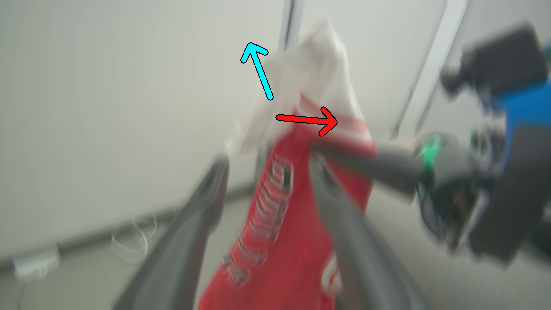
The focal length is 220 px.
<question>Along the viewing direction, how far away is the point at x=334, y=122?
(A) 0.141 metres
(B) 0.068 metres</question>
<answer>(A) 0.141 metres</answer>
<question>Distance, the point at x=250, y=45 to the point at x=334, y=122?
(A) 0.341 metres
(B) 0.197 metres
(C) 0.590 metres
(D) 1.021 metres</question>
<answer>(C) 0.590 metres</answer>
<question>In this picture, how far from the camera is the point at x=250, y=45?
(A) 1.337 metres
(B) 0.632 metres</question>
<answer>(B) 0.632 metres</answer>
